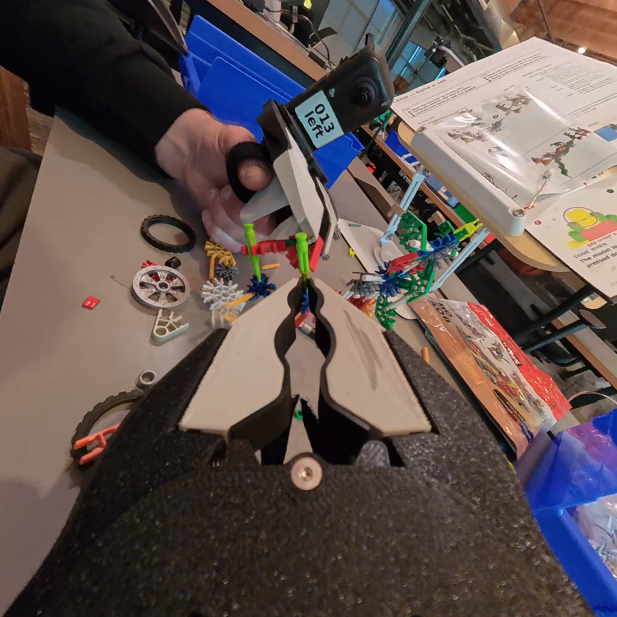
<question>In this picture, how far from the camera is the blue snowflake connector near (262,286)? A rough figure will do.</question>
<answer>17 cm</answer>
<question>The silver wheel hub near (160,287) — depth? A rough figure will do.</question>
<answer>20 cm</answer>
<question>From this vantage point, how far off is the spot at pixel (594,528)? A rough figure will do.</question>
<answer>23 cm</answer>
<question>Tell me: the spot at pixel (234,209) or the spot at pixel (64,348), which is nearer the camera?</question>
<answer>the spot at pixel (64,348)</answer>
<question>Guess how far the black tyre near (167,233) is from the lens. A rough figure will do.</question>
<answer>24 cm</answer>
